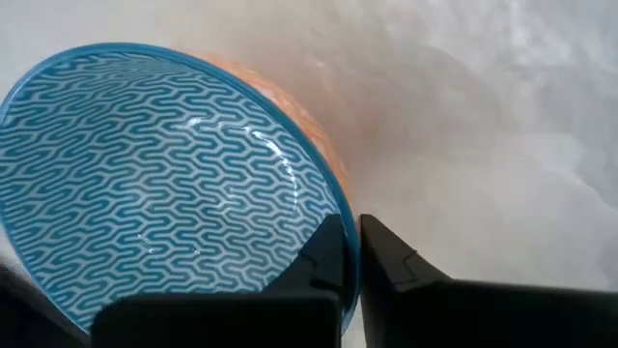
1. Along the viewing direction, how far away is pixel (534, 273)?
roughly 15.0 cm
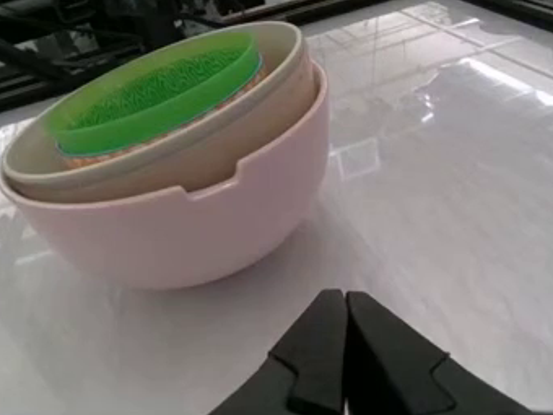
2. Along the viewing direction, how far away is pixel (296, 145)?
roughly 26.1 cm
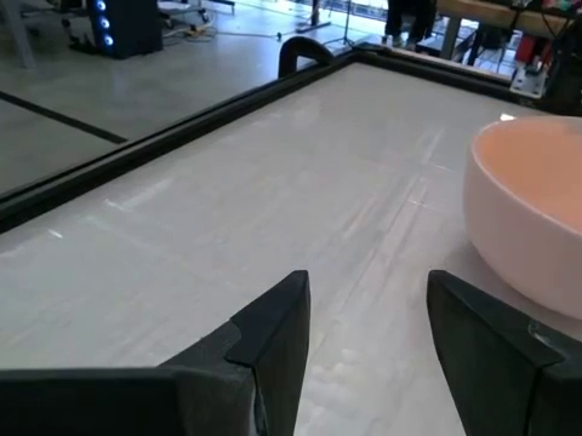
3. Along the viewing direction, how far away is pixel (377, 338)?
roughly 24.0 cm
